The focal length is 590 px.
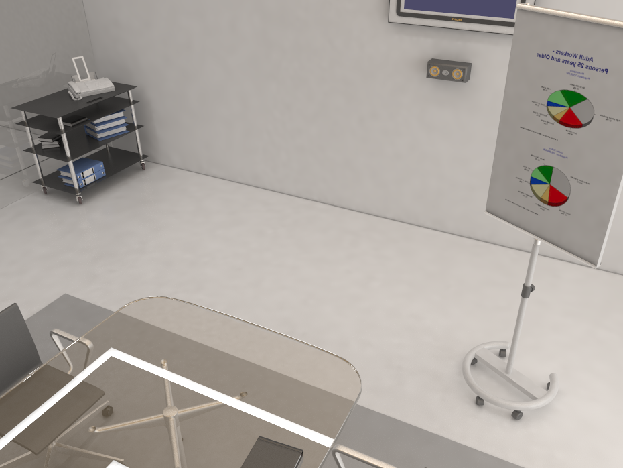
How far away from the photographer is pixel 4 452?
2.27 meters

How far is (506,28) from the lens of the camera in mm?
4005

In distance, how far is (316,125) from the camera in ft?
16.9

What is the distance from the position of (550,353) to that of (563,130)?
167 cm

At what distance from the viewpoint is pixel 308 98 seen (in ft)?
16.6

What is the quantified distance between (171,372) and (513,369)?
200cm

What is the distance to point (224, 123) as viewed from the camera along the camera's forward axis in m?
5.63

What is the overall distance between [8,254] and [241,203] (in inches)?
77.6

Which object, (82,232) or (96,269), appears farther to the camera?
(82,232)

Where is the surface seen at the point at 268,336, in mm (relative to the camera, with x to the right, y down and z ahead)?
(-201, 487, 2810)

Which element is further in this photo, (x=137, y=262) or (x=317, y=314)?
(x=137, y=262)

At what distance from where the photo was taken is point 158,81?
19.0ft

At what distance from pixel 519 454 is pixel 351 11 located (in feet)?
10.8

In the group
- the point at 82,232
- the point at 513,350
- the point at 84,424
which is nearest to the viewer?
the point at 84,424

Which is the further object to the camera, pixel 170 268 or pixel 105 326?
pixel 170 268

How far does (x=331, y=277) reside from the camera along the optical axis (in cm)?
448

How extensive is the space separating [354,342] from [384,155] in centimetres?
179

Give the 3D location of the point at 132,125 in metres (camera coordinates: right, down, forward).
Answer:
(-1.79, -1.09, 6.01)

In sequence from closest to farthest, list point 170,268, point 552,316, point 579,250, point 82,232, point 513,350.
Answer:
point 579,250 → point 513,350 → point 552,316 → point 170,268 → point 82,232

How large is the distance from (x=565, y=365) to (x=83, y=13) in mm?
5242

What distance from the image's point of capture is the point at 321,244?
4.89m

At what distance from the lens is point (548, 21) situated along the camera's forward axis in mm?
2554

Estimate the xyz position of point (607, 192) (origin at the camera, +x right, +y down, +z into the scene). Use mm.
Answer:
(1288, -179, 2566)
